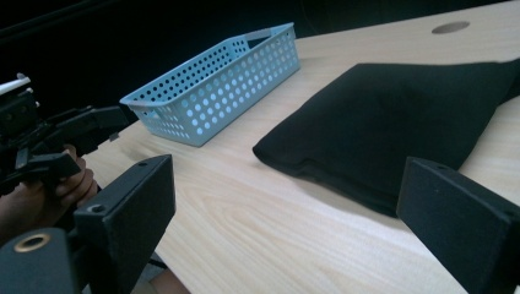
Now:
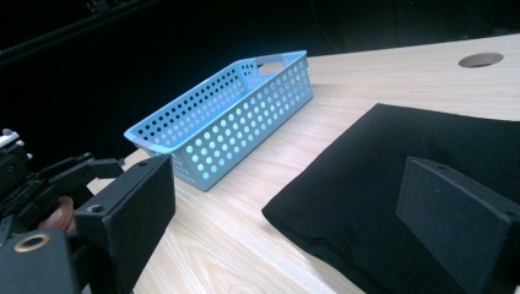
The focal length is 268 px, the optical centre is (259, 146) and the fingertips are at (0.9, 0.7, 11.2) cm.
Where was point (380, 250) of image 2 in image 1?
[356, 158]
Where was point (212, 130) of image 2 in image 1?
[206, 87]
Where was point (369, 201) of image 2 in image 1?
[348, 128]
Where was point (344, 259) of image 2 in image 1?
[324, 169]
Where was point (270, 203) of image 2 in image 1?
[260, 142]
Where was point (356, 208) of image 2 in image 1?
[336, 135]
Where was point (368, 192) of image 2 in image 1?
[347, 123]
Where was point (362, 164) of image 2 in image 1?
[342, 104]
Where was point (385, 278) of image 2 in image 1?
[359, 175]
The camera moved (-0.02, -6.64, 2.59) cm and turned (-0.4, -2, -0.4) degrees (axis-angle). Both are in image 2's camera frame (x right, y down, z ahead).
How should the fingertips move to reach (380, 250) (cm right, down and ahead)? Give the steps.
Match in image 1: (356, 158)
Lens distortion: small
Corrected for the turn = (356, 158) rotated by (0.4, 2, 0.4) degrees = (367, 157)
Parallax in y = 157 − 250 = -93 px
Pixels from centre = 157 − 146 = 11 px
Depth = (focal length × move down − pixels from centre × move ahead) ÷ parallax = (268 × (-6.64) − 11 × 2.59) ÷ (-93) = (-1779.52 − 28.49) ÷ (-93) = -1808.01 ÷ (-93) = 19.4 cm
Right of the camera = (x − centre x) × depth ÷ focal length = (380 − 259) × 19.4 ÷ 268 = 8.8 cm
Down from the camera = (y − centre y) × depth ÷ focal length = (250 − 146) × 19.4 ÷ 268 = 7.5 cm
From the fingertips = (right, down, depth) − fingertips = (8.8, 7.5, 19.4) − (0.9, 0.7, 11.2) = (7.9, 6.8, 8.2) cm
Would closing now pinch that exact spot? no
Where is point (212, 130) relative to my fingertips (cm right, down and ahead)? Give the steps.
Match in image 1: (206, 87)
Lens distortion: small
Corrected for the turn = (206, 87) rotated by (0.4, 2, 0.4) degrees = (216, 85)
Parallax in y = 85 − 130 = -45 px
Pixels from centre = 85 − 146 = -61 px
Depth = (focal length × move down − pixels from centre × move ahead) ÷ parallax = (268 × (-6.64) − (-61) × 2.59) ÷ (-45) = (-1779.52 − (-157.99)) ÷ (-45) = -1621.53 ÷ (-45) = 36.0 cm
Right of the camera = (x − centre x) × depth ÷ focal length = (212 − 259) × 36.0 ÷ 268 = -6.3 cm
Down from the camera = (y − centre y) × depth ÷ focal length = (130 − 146) × 36.0 ÷ 268 = -2.1 cm
From the fingertips = (right, down, depth) − fingertips = (-6.3, -2.1, 36.0) − (0.9, 0.7, 11.2) = (-7.2, -2.8, 24.8) cm
Would closing now pinch that exact spot? no
